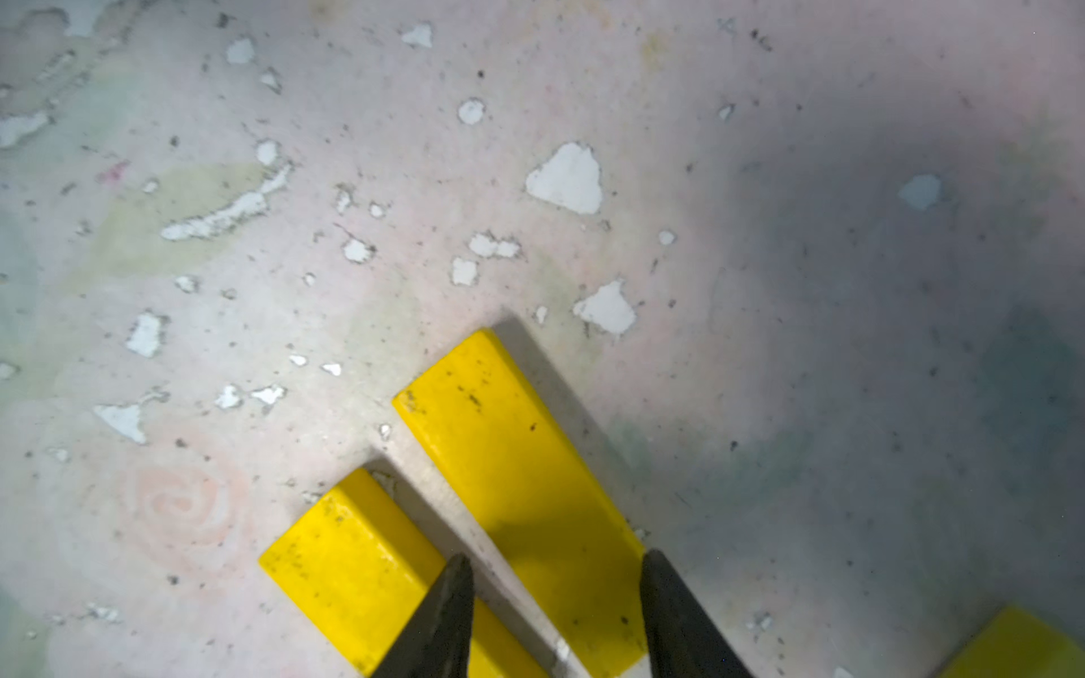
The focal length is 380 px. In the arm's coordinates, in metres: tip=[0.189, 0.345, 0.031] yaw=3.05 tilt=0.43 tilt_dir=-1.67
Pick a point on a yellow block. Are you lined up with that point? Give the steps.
Yellow block: pixel (472, 411)
Where the gripper would land: (548, 557)
Gap right in the picture: about -0.019 m
Gap up in the picture: about 0.036 m
Picture right, in the arm's axes = (cos(yaw), sin(yaw)) = (cos(3.05), sin(3.05)) = (-0.996, 0.091)
Picture up, in the arm's axes = (-sin(yaw), cos(yaw)) = (-0.091, -0.996)
Move = gap right * picture right + gap up * picture up = -0.019 * (-0.996, 0.091) + 0.036 * (-0.091, -0.996) = (0.016, -0.038) m
New position = tip + move = (0.189, 0.345) + (0.016, -0.038) = (0.205, 0.307) m
Distance to move = sqrt(0.016^2 + (-0.038)^2) = 0.041 m
Lined up (within 0.02 m)? 0.041 >= 0.02, so no
